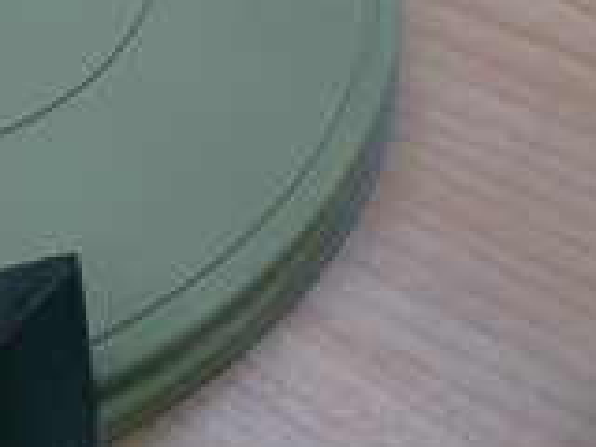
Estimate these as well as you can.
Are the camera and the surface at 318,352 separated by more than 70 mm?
Yes.
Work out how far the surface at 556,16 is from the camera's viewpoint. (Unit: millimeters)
157 mm.
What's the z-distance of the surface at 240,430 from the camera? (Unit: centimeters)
11.4 cm.
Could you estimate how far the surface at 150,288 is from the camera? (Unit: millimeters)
112 mm.
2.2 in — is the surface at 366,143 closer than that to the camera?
No.
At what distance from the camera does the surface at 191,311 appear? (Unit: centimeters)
11.1 cm.
